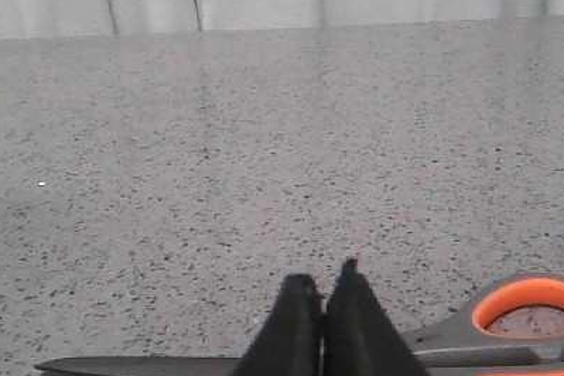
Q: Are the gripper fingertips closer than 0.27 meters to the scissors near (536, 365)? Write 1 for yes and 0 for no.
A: 1
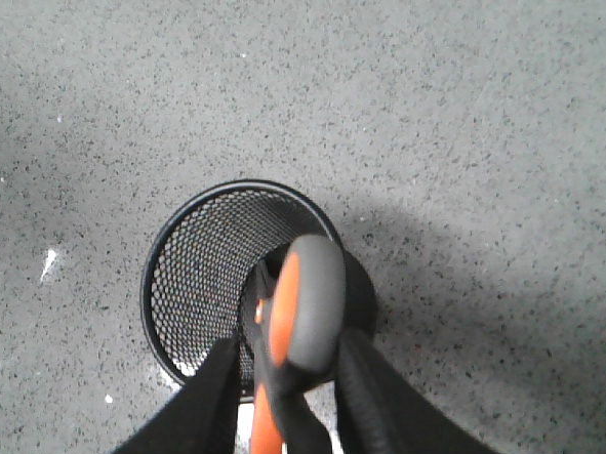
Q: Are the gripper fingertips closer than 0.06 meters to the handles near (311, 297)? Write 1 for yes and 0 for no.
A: 1
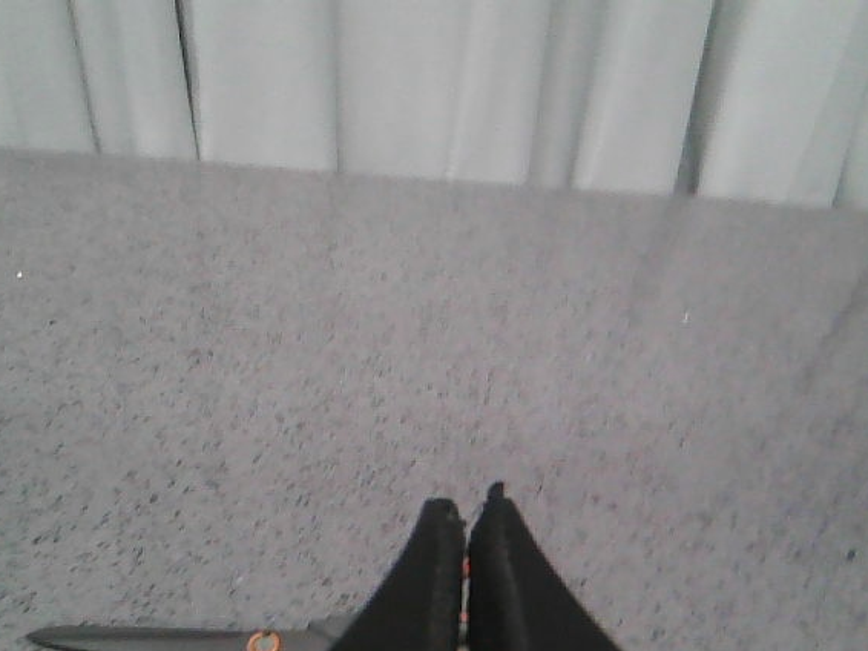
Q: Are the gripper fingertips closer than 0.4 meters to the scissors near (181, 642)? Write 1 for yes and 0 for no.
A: 1
